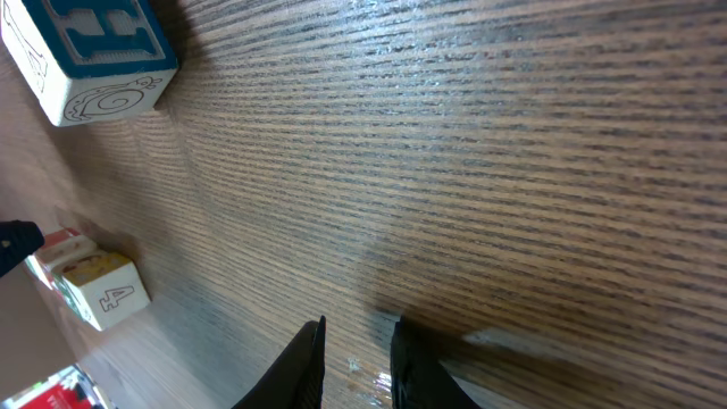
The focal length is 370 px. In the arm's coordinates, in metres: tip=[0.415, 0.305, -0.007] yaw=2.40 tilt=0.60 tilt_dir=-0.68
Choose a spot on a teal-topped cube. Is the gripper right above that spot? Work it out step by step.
Teal-topped cube: pixel (92, 51)
Spot straight below the gripper: (375, 320)
Error right in the picture ≈ -0.074 m
Error up in the picture ≈ 0.067 m
Picture right, in the arm's axes = (cos(yaw), sin(yaw)) = (cos(2.40), sin(2.40)) = (-0.737, 0.675)
Picture up, in the arm's axes = (-sin(yaw), cos(yaw)) = (-0.675, -0.737)
Move = error right × picture right + error up × picture up = -0.074 × (-0.737, 0.675) + 0.067 × (-0.675, -0.737) = (0.009, -0.099) m
New position = tip + move = (0.415, 0.305) + (0.009, -0.099) = (0.424, 0.206) m
Distance to move = √(0.009² + (-0.099)²) = 0.099 m
Lined up (within 0.02 m)? 0.099 ≥ 0.02, so no
